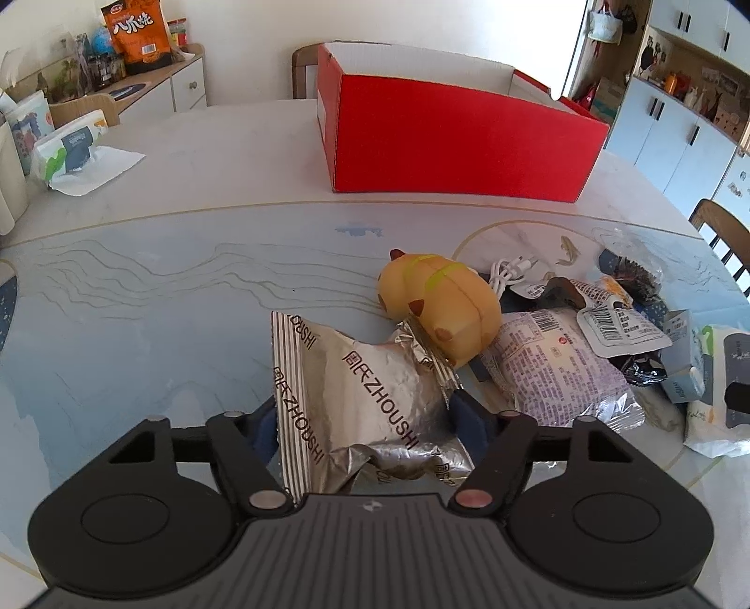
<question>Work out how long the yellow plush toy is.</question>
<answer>Approx. 7.1 centimeters</answer>
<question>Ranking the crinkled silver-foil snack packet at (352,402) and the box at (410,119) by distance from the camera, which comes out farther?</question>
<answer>The box</answer>
